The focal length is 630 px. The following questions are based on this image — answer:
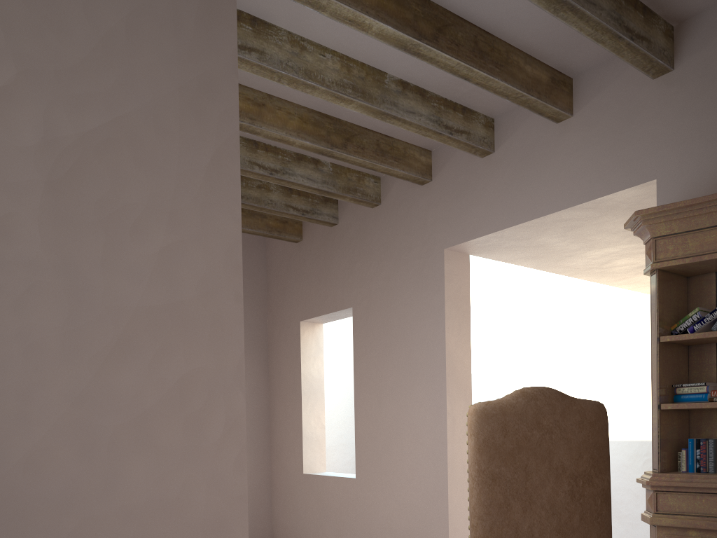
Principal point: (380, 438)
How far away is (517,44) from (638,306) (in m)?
3.70

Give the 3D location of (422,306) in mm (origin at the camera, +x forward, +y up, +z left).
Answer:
(4258, 887, -286)

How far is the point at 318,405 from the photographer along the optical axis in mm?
5599

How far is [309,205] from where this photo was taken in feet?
15.8

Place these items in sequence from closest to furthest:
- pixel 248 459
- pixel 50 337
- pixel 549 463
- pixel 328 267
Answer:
pixel 50 337
pixel 549 463
pixel 328 267
pixel 248 459

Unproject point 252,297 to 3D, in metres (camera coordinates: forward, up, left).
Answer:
(5.83, 1.30, 1.17)

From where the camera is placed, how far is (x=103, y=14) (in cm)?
71

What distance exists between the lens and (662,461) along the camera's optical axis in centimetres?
269

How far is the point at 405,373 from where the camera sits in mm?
4418

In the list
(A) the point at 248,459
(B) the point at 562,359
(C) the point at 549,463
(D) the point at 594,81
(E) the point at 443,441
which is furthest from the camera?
(B) the point at 562,359

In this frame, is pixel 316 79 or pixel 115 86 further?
pixel 316 79

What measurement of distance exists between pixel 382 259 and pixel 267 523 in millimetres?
2708

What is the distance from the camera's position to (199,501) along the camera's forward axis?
781 millimetres

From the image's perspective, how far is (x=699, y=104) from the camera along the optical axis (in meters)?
2.81

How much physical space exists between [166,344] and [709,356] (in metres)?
2.63

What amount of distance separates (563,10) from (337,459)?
7078 mm

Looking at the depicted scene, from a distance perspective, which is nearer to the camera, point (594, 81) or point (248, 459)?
point (594, 81)

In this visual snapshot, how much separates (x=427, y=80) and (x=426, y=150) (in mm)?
820

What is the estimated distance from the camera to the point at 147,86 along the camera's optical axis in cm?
74

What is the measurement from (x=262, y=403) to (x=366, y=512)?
67.6 inches

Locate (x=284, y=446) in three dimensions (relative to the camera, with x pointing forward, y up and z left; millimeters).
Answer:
(5744, -72, 863)

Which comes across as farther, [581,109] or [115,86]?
[581,109]

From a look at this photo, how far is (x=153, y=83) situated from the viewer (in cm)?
74
